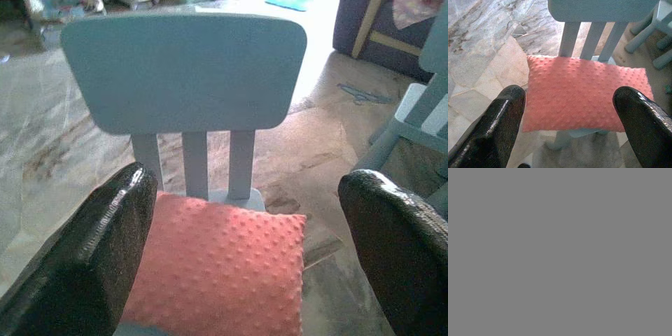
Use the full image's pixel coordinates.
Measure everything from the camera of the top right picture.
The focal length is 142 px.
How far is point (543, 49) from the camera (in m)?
0.904
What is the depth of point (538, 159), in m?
0.640
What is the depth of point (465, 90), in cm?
69.4
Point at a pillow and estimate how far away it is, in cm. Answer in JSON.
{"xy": [588, 94], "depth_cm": 39.1}
